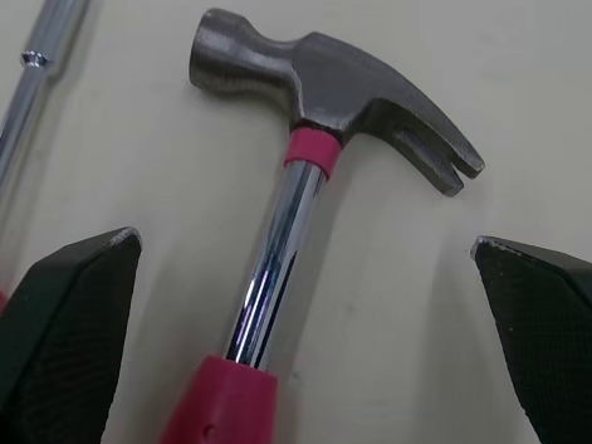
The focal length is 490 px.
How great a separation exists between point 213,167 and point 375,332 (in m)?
0.056

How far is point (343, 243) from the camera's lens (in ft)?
0.397

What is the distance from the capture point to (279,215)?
10.9 centimetres

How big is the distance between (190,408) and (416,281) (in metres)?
0.059

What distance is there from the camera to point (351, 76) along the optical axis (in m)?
0.120

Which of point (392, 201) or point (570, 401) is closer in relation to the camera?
point (570, 401)

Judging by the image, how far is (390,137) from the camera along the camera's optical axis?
0.418 feet

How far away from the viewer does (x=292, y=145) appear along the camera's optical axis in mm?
116

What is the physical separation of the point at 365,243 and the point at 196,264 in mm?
41

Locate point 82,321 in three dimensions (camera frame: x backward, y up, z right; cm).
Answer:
(-6.9, -1.4, -3.0)

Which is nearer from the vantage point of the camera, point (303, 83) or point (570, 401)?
point (570, 401)

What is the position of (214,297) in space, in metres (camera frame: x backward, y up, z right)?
(-0.112, -0.017, -0.019)

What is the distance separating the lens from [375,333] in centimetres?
11.4

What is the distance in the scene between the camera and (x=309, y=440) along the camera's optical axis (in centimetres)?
10.5

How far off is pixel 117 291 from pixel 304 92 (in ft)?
0.206

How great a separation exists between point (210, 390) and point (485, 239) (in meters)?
0.061

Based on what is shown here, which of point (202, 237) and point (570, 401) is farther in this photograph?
point (202, 237)

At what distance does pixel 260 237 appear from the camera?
0.119 metres

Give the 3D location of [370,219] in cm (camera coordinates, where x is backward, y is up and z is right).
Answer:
(-12.4, 0.0, 1.8)

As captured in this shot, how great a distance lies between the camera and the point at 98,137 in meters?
0.123

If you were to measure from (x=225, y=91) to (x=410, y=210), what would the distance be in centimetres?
5.6
